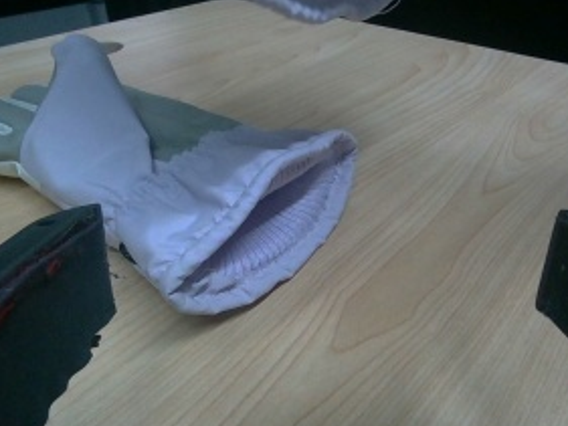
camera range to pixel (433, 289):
0.174 metres
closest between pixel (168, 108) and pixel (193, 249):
pixel (193, 249)
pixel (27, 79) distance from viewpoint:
0.369 metres
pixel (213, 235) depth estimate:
0.151 metres
